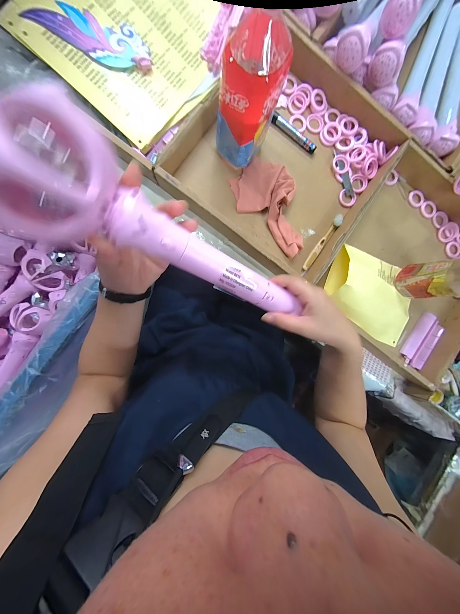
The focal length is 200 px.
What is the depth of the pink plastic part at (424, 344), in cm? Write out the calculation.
Edge pixels: (436, 316), (407, 364)
Physical size ≈ 12.6 cm
Size in the image = √((436 - 407)² + (364 - 316)²) = 56 px
Depth = focal length · physical size / size in the image = 200 · 12.6 / 56 = 45.0 cm
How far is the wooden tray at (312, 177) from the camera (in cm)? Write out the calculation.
Edge pixels: (191, 114), (355, 226)
Physical size ≈ 38.8 cm
Size in the image = √((355 - 191)² + (226 - 114)²) = 199 px
Depth = focal length · physical size / size in the image = 200 · 38.8 / 199 = 39.0 cm
